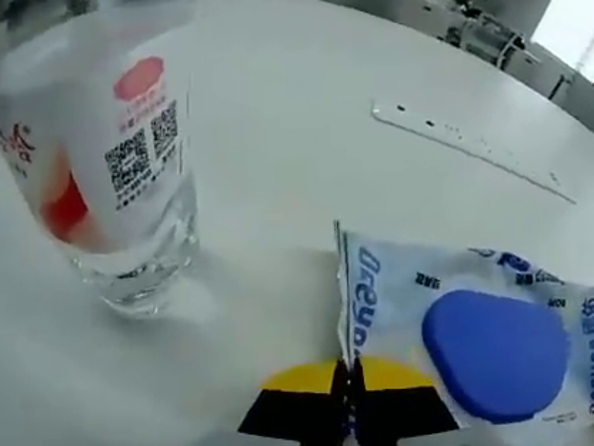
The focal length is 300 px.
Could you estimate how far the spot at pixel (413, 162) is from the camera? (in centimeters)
22.7 centimetres.
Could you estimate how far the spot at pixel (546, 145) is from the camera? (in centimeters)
34.8 centimetres.
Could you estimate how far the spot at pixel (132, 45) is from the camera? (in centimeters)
4.4 centimetres.
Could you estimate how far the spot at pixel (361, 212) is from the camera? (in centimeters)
18.1 centimetres.
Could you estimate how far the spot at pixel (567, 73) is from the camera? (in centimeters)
190.9 centimetres.
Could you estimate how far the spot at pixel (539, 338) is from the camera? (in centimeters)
12.4 centimetres.
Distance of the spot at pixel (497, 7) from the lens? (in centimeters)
323.4 centimetres.
